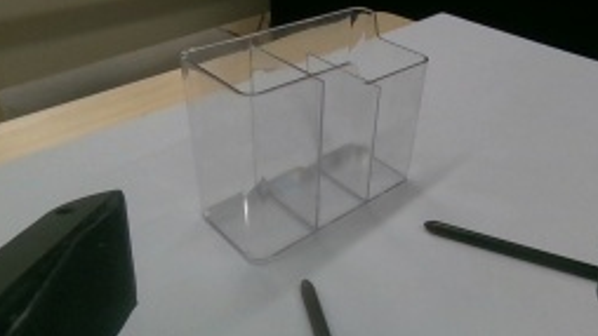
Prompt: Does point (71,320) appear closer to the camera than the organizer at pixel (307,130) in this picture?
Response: yes

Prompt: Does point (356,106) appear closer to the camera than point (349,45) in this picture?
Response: yes

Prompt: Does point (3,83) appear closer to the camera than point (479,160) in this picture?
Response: no

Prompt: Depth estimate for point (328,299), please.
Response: 25.4 centimeters

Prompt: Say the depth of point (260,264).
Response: 27.2 centimeters

